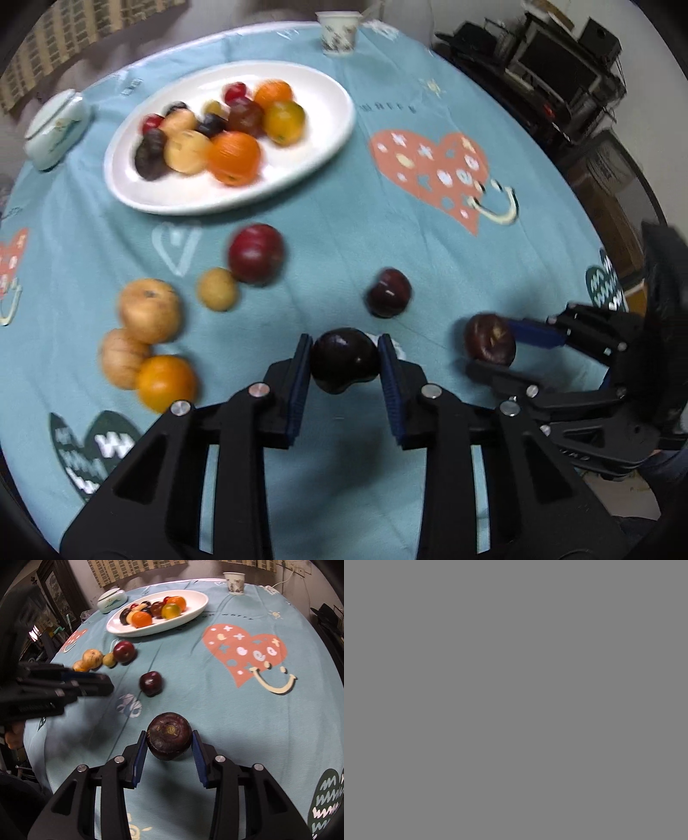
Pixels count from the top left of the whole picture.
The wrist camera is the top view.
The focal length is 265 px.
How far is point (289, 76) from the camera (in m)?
0.25
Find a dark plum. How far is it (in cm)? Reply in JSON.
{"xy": [344, 357], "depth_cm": 11.1}
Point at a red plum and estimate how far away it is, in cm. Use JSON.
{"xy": [256, 254], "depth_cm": 15.1}
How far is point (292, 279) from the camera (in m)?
0.18
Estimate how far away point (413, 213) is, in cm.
21.7
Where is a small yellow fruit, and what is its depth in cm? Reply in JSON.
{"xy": [216, 288], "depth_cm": 15.0}
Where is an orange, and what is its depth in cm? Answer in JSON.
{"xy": [165, 382], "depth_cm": 11.3}
